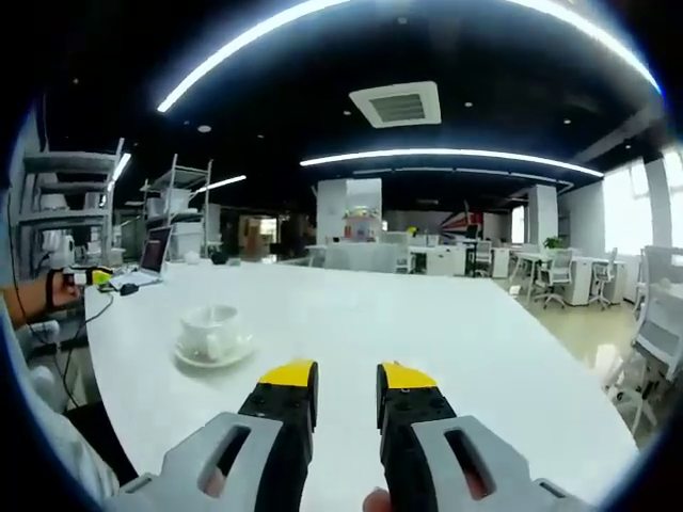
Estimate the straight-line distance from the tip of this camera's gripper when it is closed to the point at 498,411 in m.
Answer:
0.22

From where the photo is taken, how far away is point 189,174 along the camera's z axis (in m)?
2.30

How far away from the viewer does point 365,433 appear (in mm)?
183

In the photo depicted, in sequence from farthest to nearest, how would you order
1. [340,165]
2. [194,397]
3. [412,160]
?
1. [340,165]
2. [412,160]
3. [194,397]

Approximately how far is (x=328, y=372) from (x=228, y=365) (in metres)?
0.16

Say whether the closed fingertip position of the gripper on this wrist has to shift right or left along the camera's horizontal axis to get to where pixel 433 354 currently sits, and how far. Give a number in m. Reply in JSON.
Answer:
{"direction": "right", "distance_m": 0.140}

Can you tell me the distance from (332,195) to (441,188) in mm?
2750

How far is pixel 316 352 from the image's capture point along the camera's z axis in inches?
14.27

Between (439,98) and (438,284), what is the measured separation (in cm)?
236.1

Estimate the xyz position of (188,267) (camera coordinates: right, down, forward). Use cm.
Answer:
(-101.9, 6.3, 119.7)

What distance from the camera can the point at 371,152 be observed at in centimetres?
375.9

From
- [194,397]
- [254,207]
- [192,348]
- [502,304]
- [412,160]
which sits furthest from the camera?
[254,207]

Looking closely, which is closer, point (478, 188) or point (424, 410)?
point (424, 410)

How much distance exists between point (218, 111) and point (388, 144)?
2768mm

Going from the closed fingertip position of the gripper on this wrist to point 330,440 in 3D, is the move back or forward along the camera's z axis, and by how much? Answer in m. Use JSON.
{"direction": "forward", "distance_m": 0.046}

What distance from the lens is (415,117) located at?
234.2cm

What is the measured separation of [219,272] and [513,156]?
14.807 ft

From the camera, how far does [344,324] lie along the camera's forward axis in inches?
19.23

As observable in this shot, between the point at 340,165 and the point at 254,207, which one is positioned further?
the point at 254,207

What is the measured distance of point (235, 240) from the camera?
5.20 metres

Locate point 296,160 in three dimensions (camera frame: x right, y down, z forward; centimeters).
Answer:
(-104.2, -201.3, 429.8)

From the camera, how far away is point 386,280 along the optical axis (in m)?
0.98

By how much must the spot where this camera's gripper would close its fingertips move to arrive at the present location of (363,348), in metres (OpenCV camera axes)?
(0.019, 0.107, 0.253)

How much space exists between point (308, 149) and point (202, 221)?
228.0cm

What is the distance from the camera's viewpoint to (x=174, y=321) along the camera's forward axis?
0.41m

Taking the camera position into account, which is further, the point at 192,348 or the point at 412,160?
the point at 412,160

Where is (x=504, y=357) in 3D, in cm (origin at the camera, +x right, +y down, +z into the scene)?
(27.4, 17.5, 29.3)
